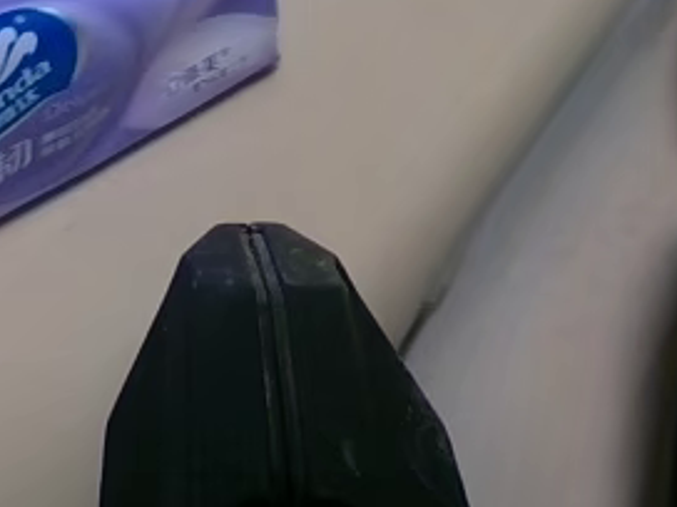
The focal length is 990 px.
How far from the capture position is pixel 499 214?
17.9 cm

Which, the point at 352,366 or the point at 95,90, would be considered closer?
the point at 352,366

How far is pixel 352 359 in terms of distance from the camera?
3.62 inches

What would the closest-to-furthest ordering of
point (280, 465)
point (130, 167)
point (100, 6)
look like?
1. point (280, 465)
2. point (100, 6)
3. point (130, 167)

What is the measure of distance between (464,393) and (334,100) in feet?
0.232

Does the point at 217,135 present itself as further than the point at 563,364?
Yes

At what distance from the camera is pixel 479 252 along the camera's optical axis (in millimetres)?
177

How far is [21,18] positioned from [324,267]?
0.074 metres

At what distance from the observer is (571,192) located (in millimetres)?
184

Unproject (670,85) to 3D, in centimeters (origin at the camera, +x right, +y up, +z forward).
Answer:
(6.2, 3.3, 19.9)

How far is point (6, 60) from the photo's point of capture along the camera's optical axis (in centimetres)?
14.6

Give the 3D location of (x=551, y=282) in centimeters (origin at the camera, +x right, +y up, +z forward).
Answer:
(3.4, -0.4, 16.9)

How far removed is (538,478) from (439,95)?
3.22 inches

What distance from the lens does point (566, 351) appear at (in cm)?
16.1

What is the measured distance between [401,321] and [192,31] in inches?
2.45

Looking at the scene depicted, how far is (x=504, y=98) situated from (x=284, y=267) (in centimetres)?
11.1

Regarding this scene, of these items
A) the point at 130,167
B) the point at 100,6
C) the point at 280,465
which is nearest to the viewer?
the point at 280,465

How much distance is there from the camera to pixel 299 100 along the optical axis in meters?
0.199

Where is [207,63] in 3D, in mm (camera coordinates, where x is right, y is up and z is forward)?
(-24, 36, 183)

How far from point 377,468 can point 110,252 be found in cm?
10.5

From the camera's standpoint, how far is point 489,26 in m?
0.213

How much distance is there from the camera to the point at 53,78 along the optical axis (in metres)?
0.154

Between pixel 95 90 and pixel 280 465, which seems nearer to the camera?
pixel 280 465
